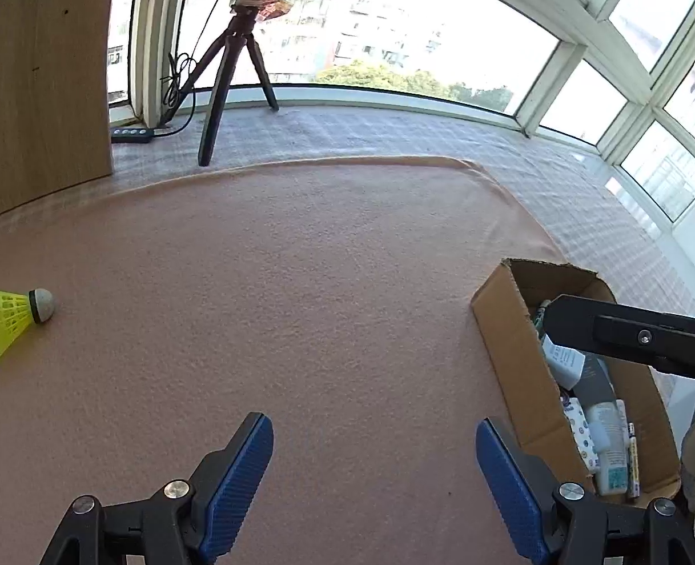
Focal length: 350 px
Depth estimate for the pink cloth located at column 288, row 289, please.
Its depth is about 28.9 centimeters.
Checking: how far is the spot at column 610, row 191 from my camera right now?
The depth is 87.2 centimeters.
If you measured straight from the pink cloth located at column 288, row 289 to the spot at column 498, row 545 with a ruler, what would you get?
Just about 26.4 centimeters.
whats closer to the camera the spot at column 344, row 209 or the spot at column 498, row 545
Going with the spot at column 498, row 545.
the depth at the spot at column 336, row 376?
Roughly 25.1 centimeters.
Estimate depth: the spot at column 671, row 361.
Somewhere near 7.5 centimeters.
So how far away from us is the spot at column 372, row 386 in this picture?
About 25.2 centimeters.
